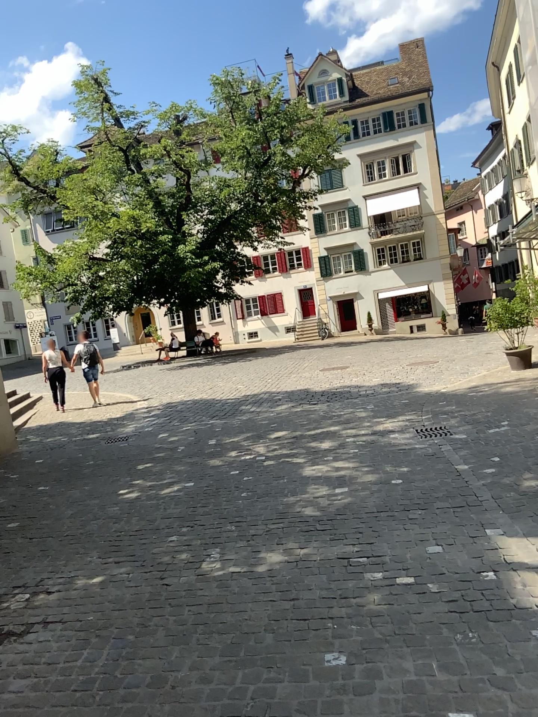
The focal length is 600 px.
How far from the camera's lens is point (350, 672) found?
2.47 metres

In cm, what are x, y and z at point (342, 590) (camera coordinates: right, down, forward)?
(38, 125, 319)

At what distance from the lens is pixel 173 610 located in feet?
10.4

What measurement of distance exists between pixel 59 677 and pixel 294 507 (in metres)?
2.32

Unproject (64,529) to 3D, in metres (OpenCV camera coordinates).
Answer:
(-1.64, 1.38, 4.76)

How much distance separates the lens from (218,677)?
2547 mm

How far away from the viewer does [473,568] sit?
3.27 metres

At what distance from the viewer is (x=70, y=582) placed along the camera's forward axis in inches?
147

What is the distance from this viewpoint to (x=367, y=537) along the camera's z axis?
389cm

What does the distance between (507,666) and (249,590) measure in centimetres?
141

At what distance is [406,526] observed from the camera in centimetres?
401

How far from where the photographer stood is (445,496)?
4.52 meters

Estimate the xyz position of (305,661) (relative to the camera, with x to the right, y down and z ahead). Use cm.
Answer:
(15, 132, 259)

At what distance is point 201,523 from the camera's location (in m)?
4.55
